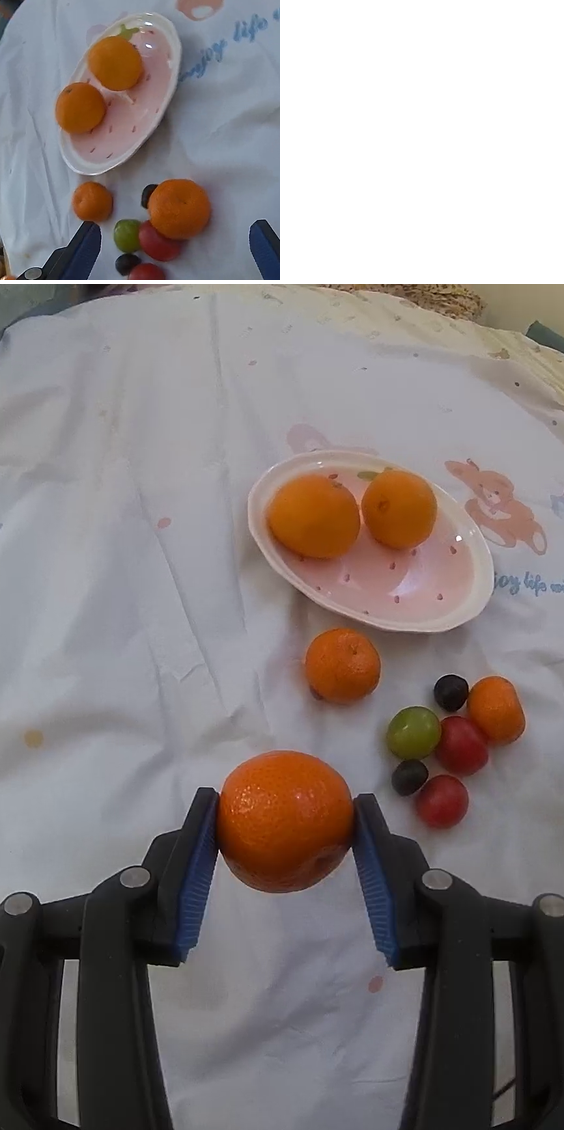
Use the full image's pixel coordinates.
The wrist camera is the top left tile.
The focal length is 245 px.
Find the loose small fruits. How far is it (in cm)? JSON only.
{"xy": [146, 250], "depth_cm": 18.9}
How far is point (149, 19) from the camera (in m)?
0.244
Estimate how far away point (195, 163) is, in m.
0.192
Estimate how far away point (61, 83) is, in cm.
34.7
